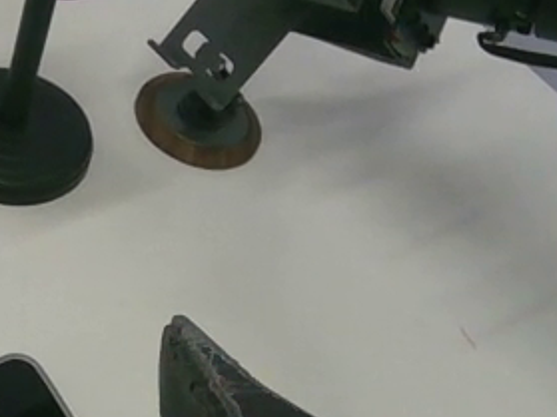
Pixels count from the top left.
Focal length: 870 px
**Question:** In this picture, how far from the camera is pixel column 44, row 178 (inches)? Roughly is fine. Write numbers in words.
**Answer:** twenty inches

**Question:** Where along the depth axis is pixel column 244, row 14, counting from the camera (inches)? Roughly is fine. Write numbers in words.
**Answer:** twenty-two inches

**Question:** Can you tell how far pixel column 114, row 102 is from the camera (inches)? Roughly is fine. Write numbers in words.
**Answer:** twenty-four inches

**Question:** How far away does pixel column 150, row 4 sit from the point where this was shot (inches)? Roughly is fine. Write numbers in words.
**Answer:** twenty-eight inches

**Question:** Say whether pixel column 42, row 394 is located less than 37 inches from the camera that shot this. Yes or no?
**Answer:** yes

